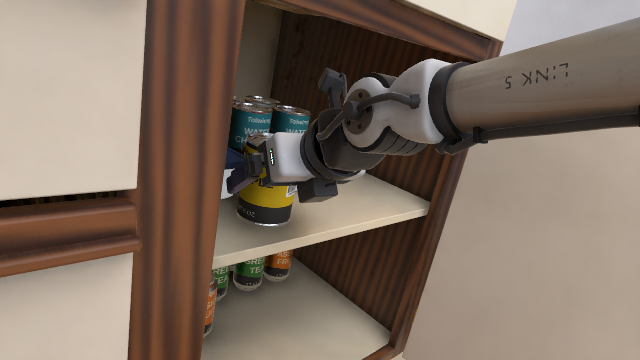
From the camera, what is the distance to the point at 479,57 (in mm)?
613

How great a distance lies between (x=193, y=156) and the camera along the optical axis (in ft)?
1.117

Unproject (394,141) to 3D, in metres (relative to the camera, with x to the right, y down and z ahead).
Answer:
(0.060, -0.031, 0.314)

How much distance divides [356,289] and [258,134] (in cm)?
52.3

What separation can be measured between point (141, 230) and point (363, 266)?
2.082ft

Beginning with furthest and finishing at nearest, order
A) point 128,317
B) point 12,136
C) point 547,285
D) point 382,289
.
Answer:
point 382,289 > point 547,285 > point 128,317 > point 12,136

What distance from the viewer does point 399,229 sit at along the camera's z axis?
32.07 inches

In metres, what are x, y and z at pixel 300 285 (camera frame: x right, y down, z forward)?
(-0.047, 0.256, 0.950)

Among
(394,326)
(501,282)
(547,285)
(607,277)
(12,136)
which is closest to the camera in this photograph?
(12,136)

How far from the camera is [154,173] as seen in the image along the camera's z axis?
32.2 centimetres

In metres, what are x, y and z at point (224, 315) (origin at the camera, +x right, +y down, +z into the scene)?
(-0.194, 0.276, 0.796)

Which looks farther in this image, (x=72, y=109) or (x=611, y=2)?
(x=611, y=2)

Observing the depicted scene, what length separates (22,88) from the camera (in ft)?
0.755

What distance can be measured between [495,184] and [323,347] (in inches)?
17.47

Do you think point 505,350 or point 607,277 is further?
point 505,350

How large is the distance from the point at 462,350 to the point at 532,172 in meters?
0.341

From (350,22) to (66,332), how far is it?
1.241 ft

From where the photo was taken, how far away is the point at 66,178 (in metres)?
0.263

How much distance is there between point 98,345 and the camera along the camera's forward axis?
323mm

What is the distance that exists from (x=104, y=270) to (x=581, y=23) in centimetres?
171.3

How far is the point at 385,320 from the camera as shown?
0.860 meters

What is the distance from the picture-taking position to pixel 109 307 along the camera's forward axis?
0.318 metres

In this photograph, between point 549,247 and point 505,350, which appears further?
point 505,350
